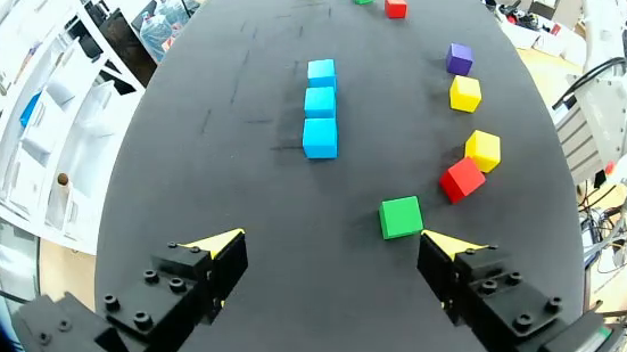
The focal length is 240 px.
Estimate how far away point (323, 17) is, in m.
0.373
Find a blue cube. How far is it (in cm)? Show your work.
Position in the image: (319, 130)
Edges: (320, 119), (320, 157)
Size in the image = 157 - 119 = 38 px
True size ~ 3.8 cm
Depth = focal length * true size / size in the image = 240 * 3.8 / 38 = 24.0 cm
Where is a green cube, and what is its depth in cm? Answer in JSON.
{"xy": [401, 214], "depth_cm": 18.6}
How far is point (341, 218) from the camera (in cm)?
21.8
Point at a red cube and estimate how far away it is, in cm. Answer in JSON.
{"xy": [463, 178], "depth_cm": 19.3}
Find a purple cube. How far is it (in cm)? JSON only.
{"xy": [459, 55], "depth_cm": 26.5}
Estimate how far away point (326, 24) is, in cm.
36.1
